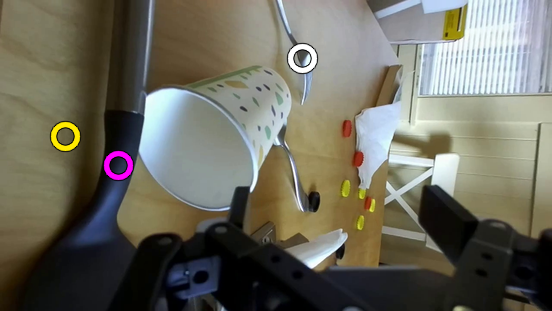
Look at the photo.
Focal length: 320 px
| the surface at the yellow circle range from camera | 18 cm |
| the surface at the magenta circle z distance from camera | 18 cm |
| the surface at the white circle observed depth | 37 cm |
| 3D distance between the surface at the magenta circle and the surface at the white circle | 26 cm |
